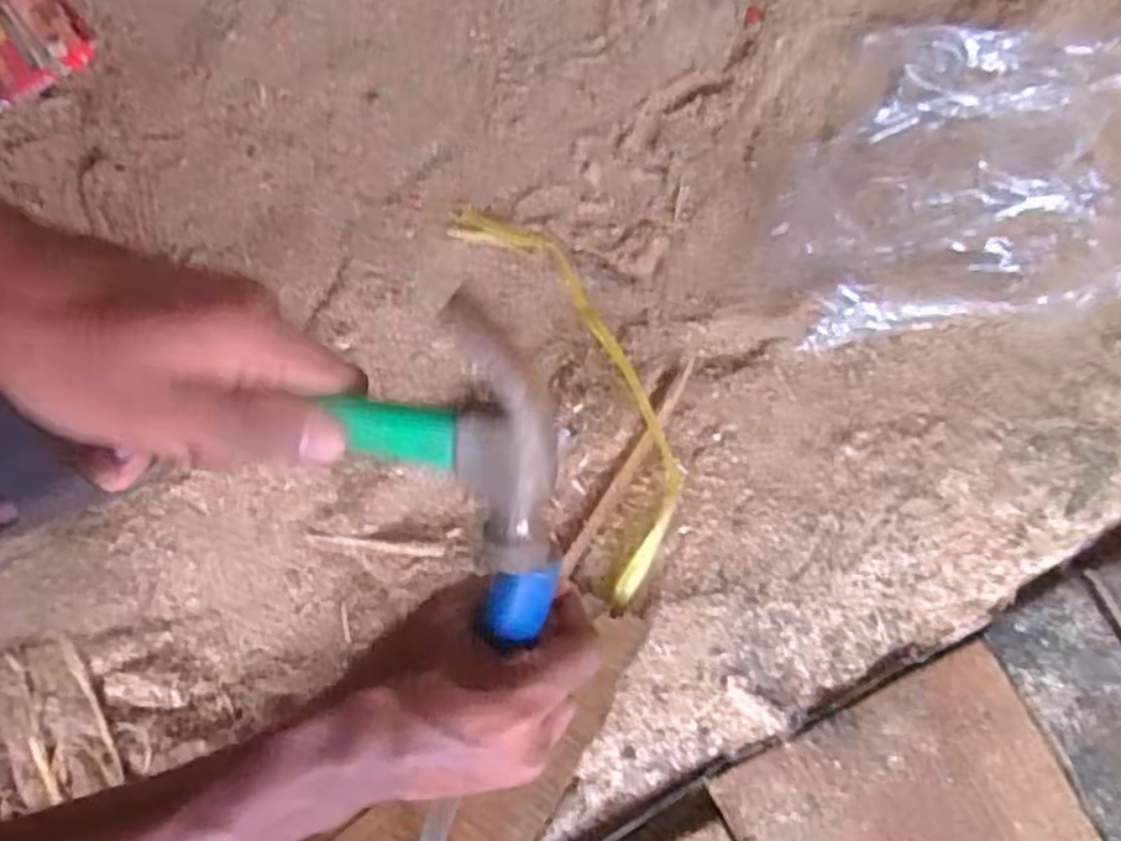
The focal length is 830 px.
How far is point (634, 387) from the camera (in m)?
0.524
